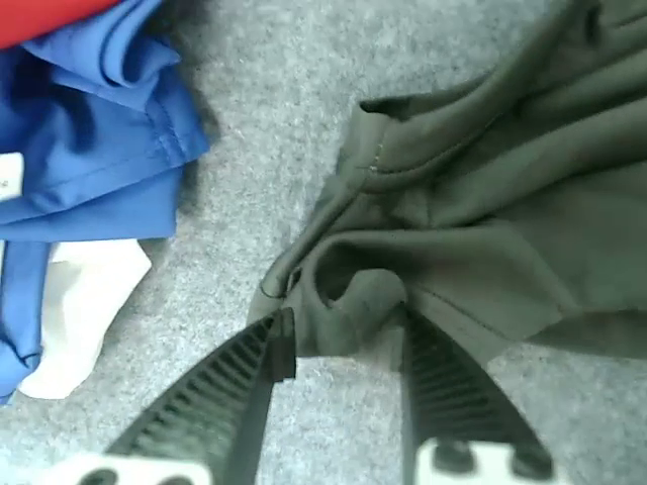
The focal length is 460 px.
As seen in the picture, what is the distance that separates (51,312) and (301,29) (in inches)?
5.80

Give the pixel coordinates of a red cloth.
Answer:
[40, 9]

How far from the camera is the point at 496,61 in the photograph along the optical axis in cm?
17.4

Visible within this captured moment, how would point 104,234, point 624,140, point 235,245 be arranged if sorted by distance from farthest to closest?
point 235,245
point 104,234
point 624,140

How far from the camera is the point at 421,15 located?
17.3 centimetres

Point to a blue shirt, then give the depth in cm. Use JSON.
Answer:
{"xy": [90, 131], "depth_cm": 16.0}

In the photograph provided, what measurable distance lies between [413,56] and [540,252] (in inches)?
3.43

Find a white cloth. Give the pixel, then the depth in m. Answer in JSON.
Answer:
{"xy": [76, 302], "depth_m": 0.180}

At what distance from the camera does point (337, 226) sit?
0.511 feet

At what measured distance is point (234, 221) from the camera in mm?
194

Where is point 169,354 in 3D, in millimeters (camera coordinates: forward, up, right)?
(207, -50, -69)

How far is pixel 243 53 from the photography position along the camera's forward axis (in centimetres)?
18.1

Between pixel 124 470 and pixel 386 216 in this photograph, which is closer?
pixel 124 470

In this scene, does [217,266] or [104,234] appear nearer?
[104,234]

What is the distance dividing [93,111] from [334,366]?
138 mm

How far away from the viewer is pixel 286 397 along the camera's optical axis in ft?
0.676

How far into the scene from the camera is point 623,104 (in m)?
0.143

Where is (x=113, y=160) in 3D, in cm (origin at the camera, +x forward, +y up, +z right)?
(16.2, 3.0, -7.4)

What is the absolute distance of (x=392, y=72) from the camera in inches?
6.98

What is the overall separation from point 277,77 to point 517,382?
162 mm
